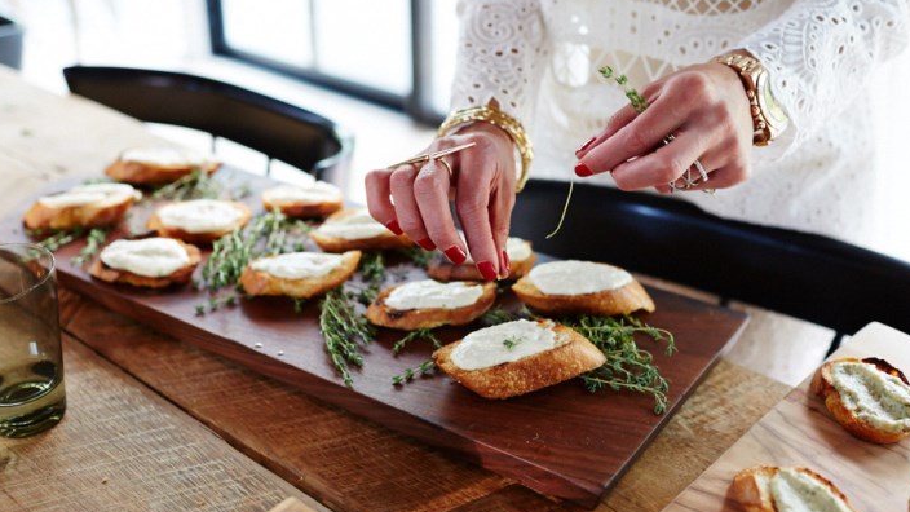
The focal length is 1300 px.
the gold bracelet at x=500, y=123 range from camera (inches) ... 35.2
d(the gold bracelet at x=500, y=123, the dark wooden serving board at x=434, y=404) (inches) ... 8.7
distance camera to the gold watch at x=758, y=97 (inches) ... 30.8
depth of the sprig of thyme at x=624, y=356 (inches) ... 31.6
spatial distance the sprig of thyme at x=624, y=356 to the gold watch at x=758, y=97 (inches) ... 6.9
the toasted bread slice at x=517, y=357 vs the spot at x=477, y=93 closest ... toasted bread slice at x=517, y=357
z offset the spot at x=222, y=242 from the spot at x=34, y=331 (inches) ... 7.4
